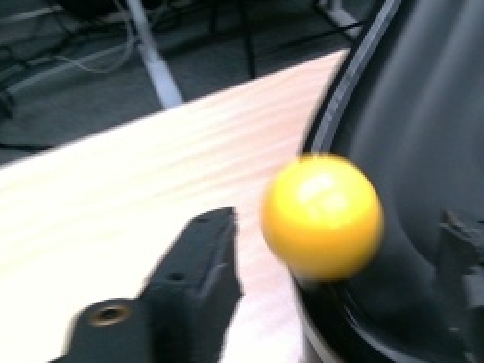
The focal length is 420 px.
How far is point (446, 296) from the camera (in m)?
0.106
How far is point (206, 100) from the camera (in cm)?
37.0
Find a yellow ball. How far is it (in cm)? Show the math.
Location: (321, 214)
Edges: (282, 258), (364, 177)
Size in the image = sqrt((364 - 282)^2 + (258 - 177)^2) = 115 px
Real size: about 3.6 cm
Distance = focal length * real size / size in the image = 420 * 3.6 / 115 = 13.1 cm
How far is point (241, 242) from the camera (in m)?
0.271
